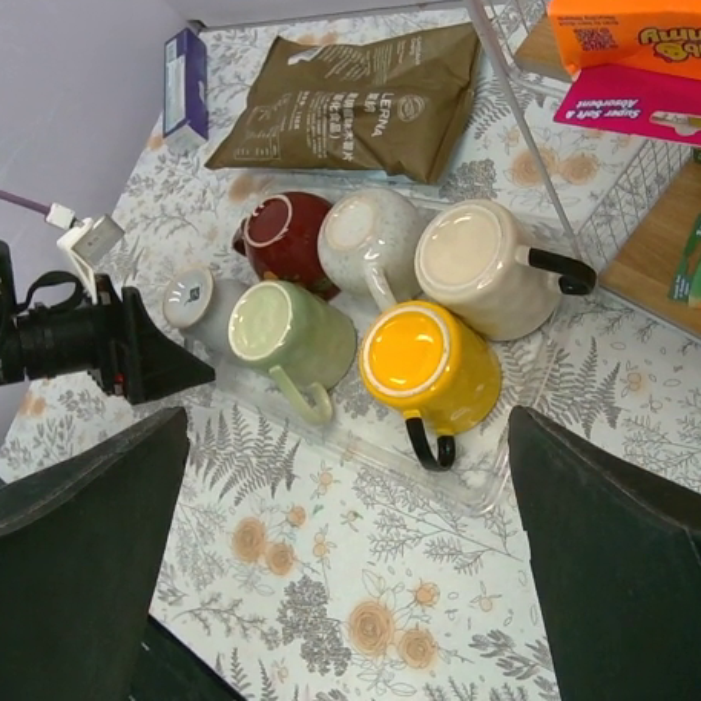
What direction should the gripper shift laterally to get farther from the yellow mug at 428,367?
left
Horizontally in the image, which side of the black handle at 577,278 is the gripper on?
left
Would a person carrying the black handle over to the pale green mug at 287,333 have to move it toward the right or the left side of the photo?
left
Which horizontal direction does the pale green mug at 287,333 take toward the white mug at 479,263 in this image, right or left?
right
